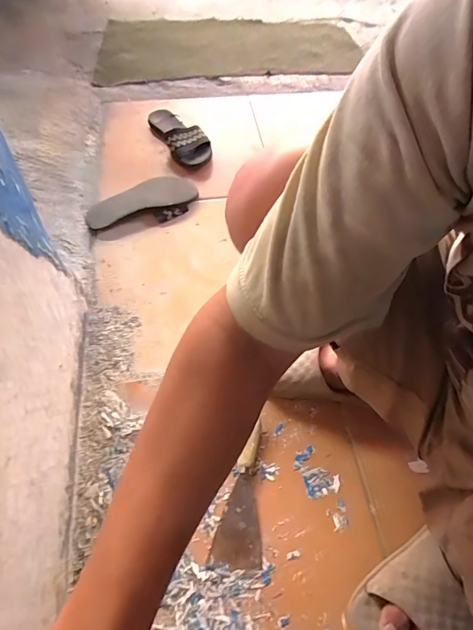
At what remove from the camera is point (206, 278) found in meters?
0.730

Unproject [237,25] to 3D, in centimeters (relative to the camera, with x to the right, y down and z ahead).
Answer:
(0.4, -108.7, 143.0)

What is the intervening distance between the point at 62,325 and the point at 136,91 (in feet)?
2.707

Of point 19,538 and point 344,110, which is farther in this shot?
point 19,538

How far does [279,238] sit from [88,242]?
61.3cm

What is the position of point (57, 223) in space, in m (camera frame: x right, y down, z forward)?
(-0.344, -0.175, 0.734)

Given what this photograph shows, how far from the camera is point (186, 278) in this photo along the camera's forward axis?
734 mm

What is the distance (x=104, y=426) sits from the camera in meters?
0.563

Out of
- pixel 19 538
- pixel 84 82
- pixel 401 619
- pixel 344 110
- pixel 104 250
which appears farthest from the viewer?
pixel 84 82

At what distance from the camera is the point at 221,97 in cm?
102.6

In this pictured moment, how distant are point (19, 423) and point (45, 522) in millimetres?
133

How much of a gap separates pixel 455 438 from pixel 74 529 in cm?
46.5

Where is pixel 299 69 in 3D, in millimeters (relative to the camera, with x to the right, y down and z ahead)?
(189, -741, 1151)

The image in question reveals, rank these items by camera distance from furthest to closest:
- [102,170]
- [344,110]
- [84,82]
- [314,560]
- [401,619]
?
[84,82], [102,170], [314,560], [401,619], [344,110]

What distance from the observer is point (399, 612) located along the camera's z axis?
436 millimetres

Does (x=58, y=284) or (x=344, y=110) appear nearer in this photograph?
(x=344, y=110)

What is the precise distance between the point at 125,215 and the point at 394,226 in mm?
679

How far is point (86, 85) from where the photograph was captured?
1078 mm

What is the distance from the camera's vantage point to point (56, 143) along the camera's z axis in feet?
2.820

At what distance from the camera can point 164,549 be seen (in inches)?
8.80

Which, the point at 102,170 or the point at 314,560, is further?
the point at 102,170

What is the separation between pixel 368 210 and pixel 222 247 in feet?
1.922

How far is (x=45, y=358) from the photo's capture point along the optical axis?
46.5cm
